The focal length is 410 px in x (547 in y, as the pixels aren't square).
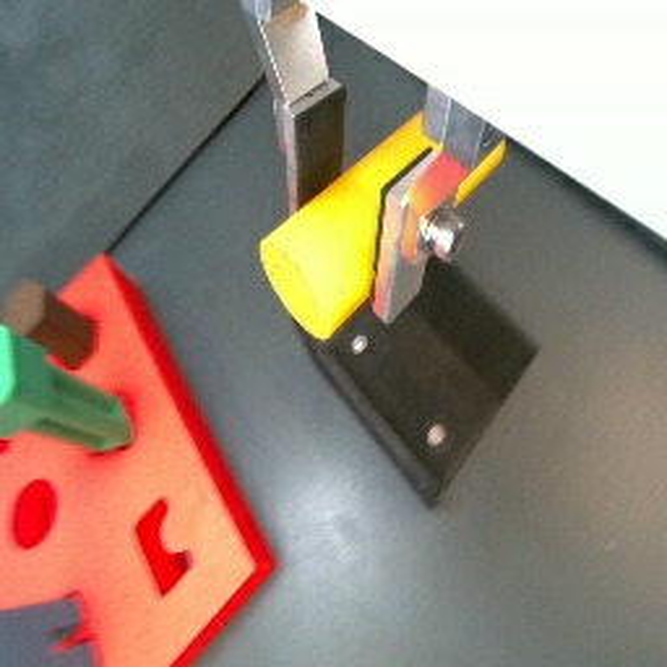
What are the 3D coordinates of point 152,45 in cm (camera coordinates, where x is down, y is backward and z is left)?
(-19.9, -36.8, 15.8)

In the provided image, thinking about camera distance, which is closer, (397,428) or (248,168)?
(397,428)

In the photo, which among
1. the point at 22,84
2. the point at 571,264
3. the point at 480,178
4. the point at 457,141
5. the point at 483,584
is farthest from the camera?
the point at 22,84

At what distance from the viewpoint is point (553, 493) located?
27.3 centimetres

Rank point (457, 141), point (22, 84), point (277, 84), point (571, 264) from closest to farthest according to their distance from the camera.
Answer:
1. point (457, 141)
2. point (277, 84)
3. point (571, 264)
4. point (22, 84)

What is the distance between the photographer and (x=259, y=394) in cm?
33.0

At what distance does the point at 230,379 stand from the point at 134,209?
0.166 meters

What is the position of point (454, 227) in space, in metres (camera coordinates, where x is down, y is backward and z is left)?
(-0.023, -0.113, -0.036)

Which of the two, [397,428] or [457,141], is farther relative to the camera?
[397,428]

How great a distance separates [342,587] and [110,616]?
0.150 metres

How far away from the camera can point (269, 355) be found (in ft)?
1.107

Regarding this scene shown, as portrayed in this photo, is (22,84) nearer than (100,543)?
No

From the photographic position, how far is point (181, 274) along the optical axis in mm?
374

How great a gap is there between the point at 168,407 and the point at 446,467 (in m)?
0.197

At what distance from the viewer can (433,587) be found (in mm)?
272

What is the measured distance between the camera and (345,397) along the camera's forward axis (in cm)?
29.7

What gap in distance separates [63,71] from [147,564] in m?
0.314

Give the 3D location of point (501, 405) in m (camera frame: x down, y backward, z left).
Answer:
(0.037, -0.294, -0.127)

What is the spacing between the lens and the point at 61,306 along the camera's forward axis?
0.928 feet

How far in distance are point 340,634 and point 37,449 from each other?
0.239 m

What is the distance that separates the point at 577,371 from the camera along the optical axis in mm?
291

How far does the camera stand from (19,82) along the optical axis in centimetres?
33.7

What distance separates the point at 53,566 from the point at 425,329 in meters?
0.288
